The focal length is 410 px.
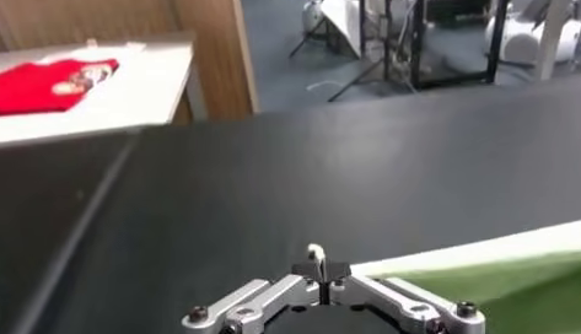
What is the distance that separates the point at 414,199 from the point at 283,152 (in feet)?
0.563

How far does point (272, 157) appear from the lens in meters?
0.483

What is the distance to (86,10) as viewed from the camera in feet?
3.992

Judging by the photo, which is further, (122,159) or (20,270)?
(122,159)

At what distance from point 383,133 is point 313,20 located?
3.481m

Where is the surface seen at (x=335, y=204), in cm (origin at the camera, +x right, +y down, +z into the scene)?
(4.5, 3.7, 39.8)

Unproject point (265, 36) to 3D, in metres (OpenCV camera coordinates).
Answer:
(-0.239, -1.288, 4.002)

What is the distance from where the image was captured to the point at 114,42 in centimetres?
99.8

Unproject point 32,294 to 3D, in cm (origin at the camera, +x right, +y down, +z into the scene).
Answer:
(-21.6, 10.7, 34.2)

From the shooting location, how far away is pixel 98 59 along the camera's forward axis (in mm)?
877

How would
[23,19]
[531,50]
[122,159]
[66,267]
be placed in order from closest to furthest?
[66,267] → [122,159] → [23,19] → [531,50]

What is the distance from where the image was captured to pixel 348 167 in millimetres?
448

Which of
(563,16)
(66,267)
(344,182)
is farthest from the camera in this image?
(563,16)

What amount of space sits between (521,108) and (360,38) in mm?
2831

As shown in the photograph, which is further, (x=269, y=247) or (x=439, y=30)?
(x=439, y=30)

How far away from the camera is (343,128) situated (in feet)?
1.723

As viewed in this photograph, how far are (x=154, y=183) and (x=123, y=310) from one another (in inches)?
6.94

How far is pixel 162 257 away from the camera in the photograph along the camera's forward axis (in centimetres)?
36.2

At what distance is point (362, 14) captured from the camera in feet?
10.111

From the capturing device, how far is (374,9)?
3.256m

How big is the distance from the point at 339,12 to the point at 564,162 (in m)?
2.949

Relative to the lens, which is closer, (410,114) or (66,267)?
(66,267)

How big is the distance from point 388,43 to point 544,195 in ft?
6.739
